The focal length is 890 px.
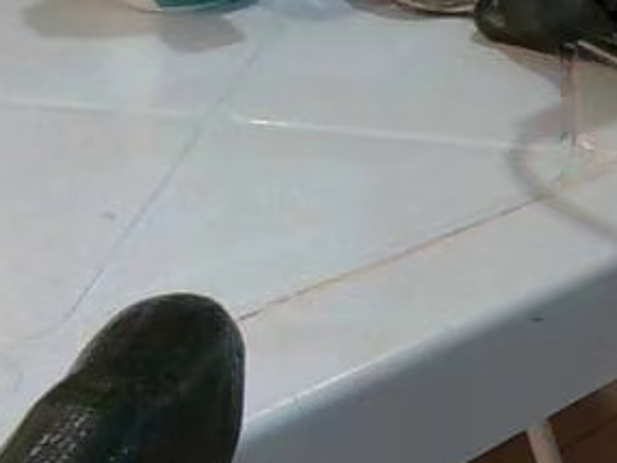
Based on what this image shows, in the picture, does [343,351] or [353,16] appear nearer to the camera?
[343,351]

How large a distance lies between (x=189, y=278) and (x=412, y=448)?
0.064m

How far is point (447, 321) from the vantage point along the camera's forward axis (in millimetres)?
184

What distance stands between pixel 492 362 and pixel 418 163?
0.229 ft

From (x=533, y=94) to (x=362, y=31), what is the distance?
8.3 cm

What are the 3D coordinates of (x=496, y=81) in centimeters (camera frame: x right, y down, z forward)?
(6.0, -4.8, 27.8)

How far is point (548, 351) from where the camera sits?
0.649 ft

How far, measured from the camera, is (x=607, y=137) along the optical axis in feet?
0.788

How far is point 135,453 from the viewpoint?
0.072 meters

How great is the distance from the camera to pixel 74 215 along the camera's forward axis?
23.9 cm

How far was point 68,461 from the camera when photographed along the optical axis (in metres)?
0.068

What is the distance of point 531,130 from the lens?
0.248 m

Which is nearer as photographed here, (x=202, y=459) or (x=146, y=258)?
(x=202, y=459)

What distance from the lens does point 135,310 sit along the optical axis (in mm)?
96

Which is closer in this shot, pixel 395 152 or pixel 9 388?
pixel 9 388

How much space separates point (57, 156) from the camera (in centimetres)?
26.9

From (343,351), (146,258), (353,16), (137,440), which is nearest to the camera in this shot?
(137,440)

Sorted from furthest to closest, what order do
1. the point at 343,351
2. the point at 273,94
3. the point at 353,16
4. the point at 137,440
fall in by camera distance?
the point at 353,16, the point at 273,94, the point at 343,351, the point at 137,440

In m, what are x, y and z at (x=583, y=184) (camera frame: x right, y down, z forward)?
(0.071, -0.012, 0.222)

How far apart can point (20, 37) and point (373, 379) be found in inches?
9.62

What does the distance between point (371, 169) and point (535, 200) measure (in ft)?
0.153

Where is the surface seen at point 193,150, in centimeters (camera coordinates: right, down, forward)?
(-3.2, -2.3, 26.2)

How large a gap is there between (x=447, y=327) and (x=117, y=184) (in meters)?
0.108
